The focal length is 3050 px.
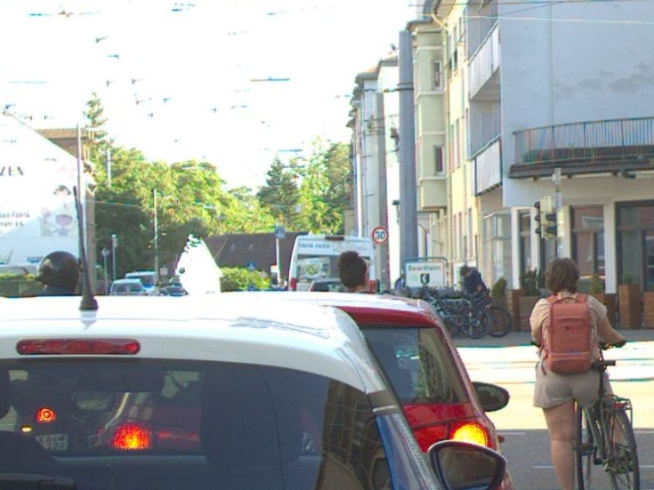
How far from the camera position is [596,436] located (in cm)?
2033

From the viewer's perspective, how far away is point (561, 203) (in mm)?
77835

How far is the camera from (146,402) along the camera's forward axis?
231 inches

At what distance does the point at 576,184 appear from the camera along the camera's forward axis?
7398 centimetres

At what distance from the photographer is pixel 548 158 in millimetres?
73925

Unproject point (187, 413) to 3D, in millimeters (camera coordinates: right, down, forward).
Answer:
(-263, 315, 5783)

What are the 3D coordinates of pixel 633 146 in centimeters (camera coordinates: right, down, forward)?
(742, -238, 7364)

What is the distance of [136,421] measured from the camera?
18.8ft

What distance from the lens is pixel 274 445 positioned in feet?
18.9

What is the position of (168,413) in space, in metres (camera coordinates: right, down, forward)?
(-0.30, 0.32, 5.86)

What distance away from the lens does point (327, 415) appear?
593 cm

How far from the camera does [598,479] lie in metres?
20.3
